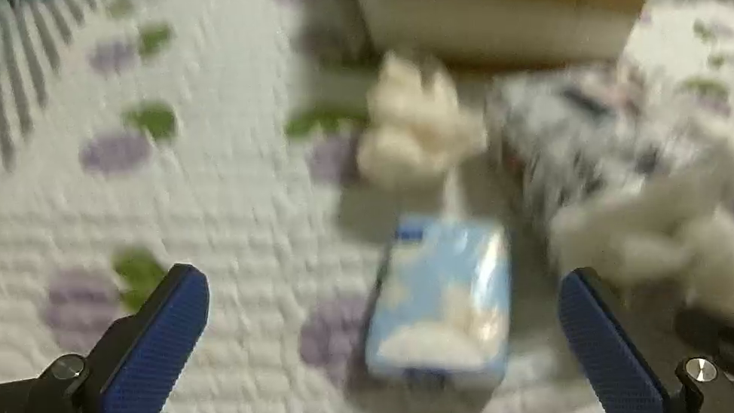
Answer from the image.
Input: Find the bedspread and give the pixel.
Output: [10, 210]
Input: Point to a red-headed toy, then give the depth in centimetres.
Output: No red-headed toy visible.
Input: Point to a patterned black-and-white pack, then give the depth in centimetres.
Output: [575, 128], 19.1 centimetres
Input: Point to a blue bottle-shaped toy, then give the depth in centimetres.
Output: Not in frame.
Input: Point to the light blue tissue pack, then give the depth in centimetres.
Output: [438, 306], 16.8 centimetres
